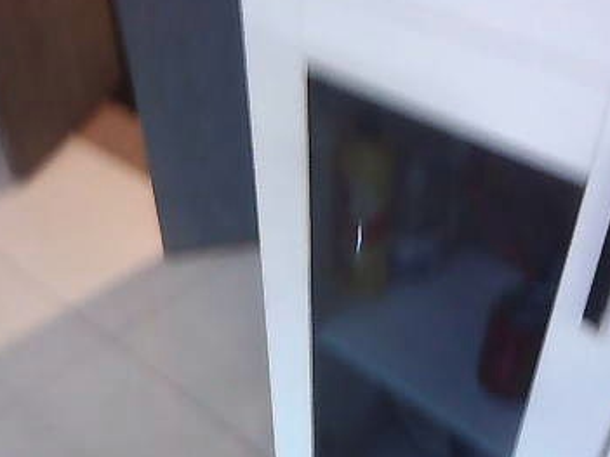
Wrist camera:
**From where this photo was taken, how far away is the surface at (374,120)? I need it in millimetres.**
~681 millimetres

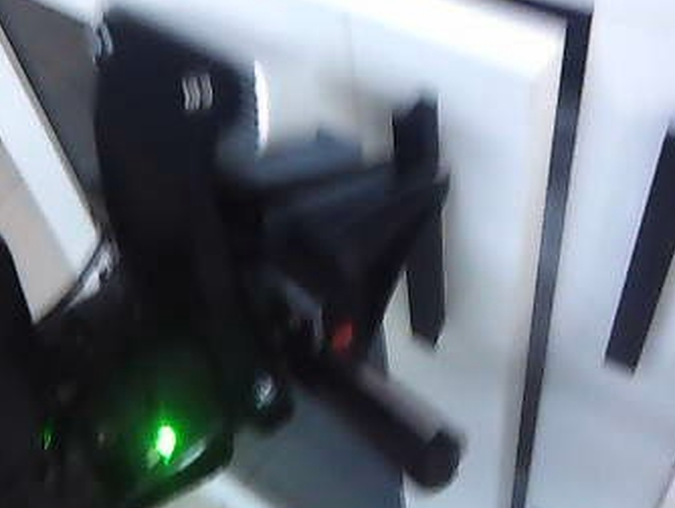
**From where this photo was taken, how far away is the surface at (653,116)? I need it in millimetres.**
~303 millimetres

